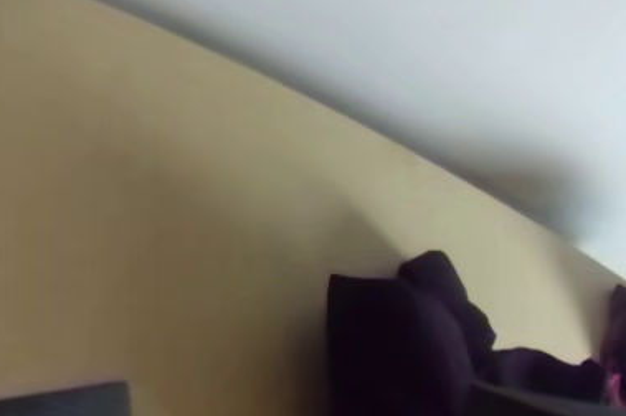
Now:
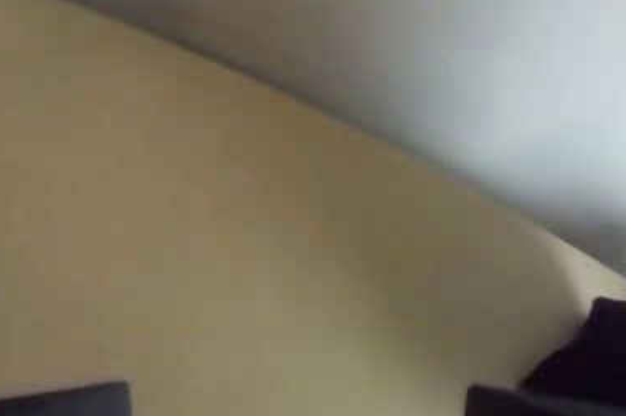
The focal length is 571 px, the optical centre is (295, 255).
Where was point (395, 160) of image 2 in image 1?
[301, 112]
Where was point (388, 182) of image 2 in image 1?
[292, 135]
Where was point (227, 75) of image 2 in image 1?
[124, 22]
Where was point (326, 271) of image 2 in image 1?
[216, 231]
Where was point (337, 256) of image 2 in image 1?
[230, 215]
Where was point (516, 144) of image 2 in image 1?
[436, 95]
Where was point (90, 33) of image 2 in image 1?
out of view
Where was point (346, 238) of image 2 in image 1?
[240, 195]
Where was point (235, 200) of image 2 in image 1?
[121, 157]
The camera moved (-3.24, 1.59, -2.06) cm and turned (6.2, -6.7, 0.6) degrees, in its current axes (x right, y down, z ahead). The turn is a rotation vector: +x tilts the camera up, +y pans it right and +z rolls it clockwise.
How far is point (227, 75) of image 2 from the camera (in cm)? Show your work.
Match in image 1: (124, 22)
Lens distortion: too large to triangulate
Depth by eye: about 49.4 cm
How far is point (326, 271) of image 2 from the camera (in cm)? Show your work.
Match in image 1: (216, 231)
Lens distortion: small
With the camera's turn undone = (216, 231) rotated by (-6.2, 6.7, -0.6) degrees = (283, 293)
Shift in x = 283 - 326 = -43 px
Pixels from centre = 283 - 295 = -12 px
Depth = (focal length * move right - pixels from centre * move ahead) / shift = (571 * (-3.24) - (-12) * (-2.06)) / (-43) = (-1850.04 - 24.72) / (-43) = -1874.76 / (-43) = 43.6 cm
